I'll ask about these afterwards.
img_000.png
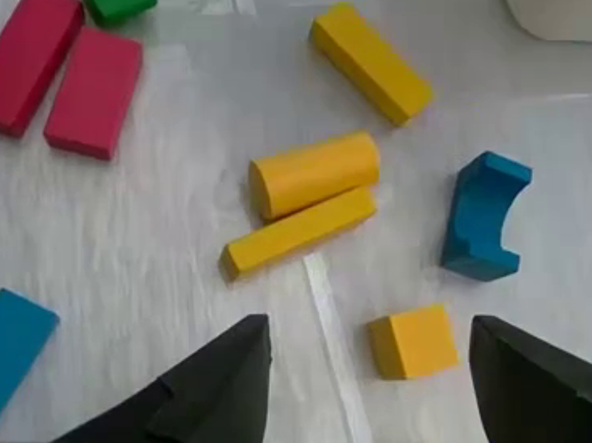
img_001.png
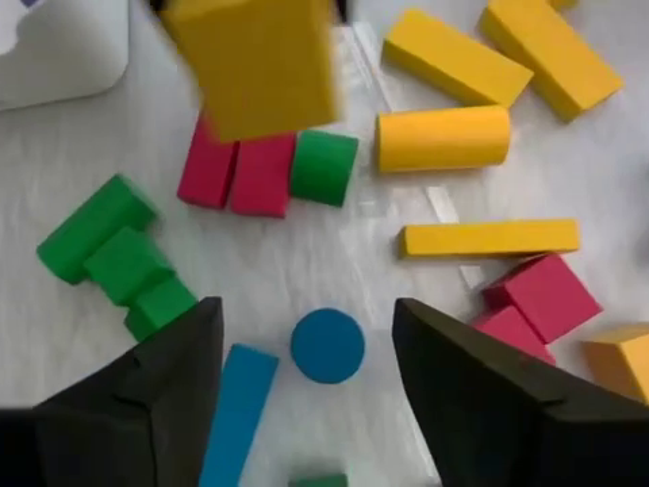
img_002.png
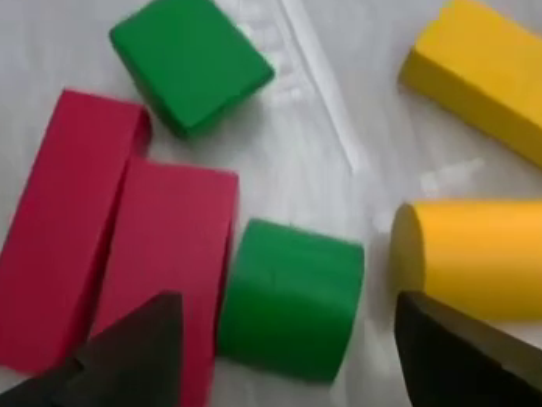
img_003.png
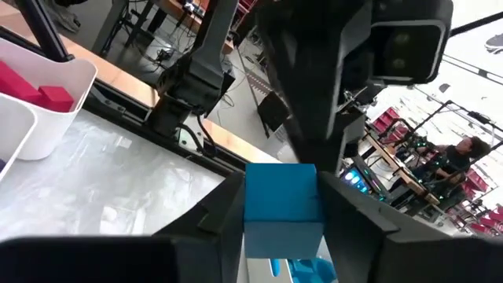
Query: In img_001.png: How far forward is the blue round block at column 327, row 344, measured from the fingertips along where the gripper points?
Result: 2.0 inches
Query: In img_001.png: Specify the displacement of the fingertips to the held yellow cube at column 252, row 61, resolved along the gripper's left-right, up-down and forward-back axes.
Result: 0.5 inches to the left, 2.3 inches up, 0.0 inches forward
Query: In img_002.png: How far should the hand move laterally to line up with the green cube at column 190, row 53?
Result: 0.9 inches to the left
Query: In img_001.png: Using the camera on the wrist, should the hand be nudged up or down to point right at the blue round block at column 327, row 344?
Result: down
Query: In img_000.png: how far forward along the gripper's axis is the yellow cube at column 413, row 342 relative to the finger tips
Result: 4.6 inches
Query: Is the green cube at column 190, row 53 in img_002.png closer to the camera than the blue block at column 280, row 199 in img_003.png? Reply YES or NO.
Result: NO
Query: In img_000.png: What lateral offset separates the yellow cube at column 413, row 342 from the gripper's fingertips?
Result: 1.4 inches to the right
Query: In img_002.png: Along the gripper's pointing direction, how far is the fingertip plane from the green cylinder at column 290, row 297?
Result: 0.3 inches
